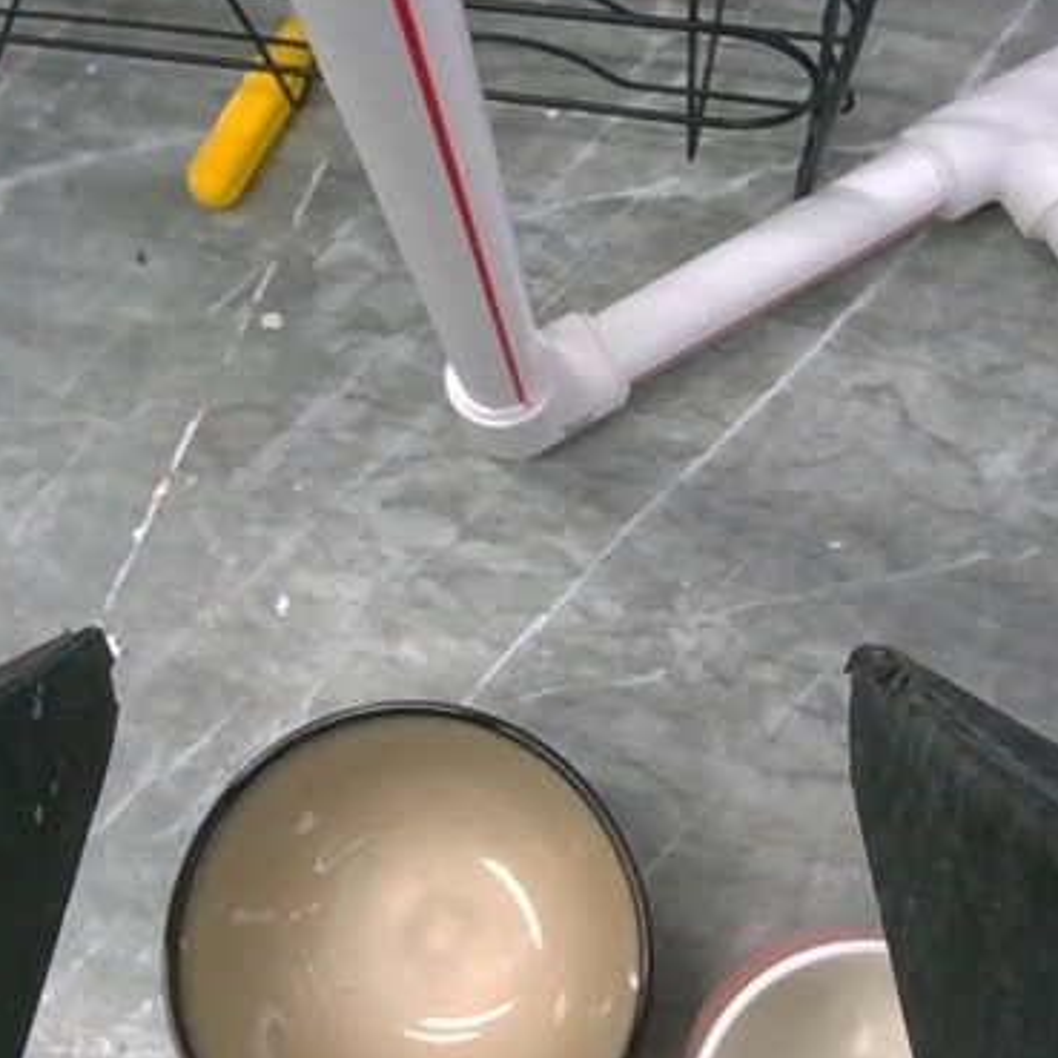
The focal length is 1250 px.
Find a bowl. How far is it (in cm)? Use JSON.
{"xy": [408, 913], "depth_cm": 36.5}
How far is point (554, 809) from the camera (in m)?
0.330
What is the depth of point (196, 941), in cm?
31.9
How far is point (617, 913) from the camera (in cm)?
31.7
